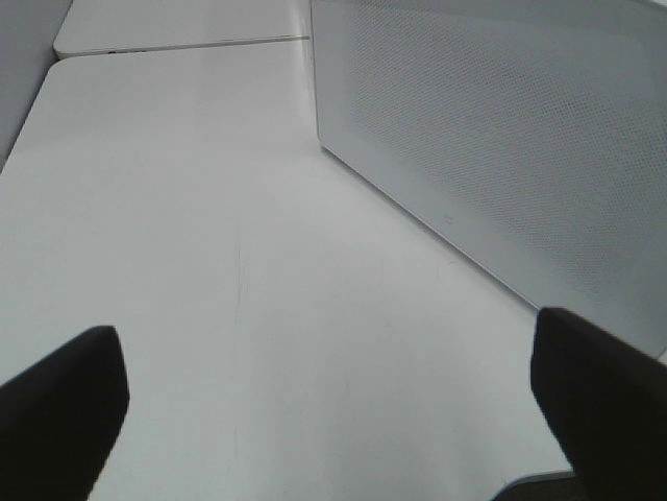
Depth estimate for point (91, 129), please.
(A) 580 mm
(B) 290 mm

(A) 580 mm

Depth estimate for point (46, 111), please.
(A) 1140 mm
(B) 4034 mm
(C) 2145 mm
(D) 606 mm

(D) 606 mm

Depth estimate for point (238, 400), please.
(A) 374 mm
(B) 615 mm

(A) 374 mm

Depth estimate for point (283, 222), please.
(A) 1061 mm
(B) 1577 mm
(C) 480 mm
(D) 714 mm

(C) 480 mm

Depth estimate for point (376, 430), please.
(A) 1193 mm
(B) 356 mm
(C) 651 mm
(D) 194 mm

(B) 356 mm

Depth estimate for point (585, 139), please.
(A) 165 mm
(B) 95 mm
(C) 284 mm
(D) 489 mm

(C) 284 mm

